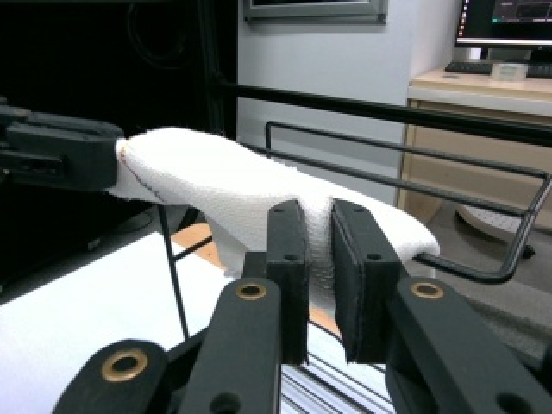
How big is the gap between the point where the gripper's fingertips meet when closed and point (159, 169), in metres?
0.067

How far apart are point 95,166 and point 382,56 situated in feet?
4.274

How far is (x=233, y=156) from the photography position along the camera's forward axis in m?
0.146

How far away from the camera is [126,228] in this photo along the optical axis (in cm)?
189.3

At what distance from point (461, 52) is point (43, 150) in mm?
1755

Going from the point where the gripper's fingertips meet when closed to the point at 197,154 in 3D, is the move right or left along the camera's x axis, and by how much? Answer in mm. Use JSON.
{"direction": "left", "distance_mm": 41}

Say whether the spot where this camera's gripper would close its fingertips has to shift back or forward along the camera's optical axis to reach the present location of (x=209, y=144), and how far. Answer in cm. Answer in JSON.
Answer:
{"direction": "forward", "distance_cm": 4.7}

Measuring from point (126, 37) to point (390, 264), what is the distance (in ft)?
4.934

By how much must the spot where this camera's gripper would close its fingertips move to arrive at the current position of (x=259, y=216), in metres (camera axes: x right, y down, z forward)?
(-0.016, -0.003, 0.005)

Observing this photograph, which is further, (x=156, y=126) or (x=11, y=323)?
(x=156, y=126)

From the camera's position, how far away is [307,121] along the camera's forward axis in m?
1.577

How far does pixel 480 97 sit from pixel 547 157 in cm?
27.8

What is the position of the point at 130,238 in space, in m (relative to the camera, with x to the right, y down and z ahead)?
(-0.697, 0.153, 1.804)

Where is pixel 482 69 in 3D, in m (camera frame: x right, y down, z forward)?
(0.735, -0.489, 1.315)

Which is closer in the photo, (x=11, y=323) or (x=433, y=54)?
(x=11, y=323)

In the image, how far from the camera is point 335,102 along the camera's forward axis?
1127 mm

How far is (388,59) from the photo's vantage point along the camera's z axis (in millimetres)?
1268

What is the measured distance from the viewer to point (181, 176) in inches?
5.44

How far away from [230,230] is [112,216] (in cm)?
173.5

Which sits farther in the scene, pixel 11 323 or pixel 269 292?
pixel 11 323

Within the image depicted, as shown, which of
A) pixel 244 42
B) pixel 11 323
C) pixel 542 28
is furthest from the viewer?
pixel 244 42

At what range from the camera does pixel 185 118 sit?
1.624m

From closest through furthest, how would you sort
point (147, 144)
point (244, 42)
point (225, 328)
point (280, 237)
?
1. point (225, 328)
2. point (280, 237)
3. point (147, 144)
4. point (244, 42)

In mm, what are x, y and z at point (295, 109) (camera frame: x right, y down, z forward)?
(84, -414, 1590)

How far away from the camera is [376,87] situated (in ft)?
4.354

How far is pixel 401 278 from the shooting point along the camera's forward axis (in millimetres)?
76

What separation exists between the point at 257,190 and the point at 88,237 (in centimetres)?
174.2
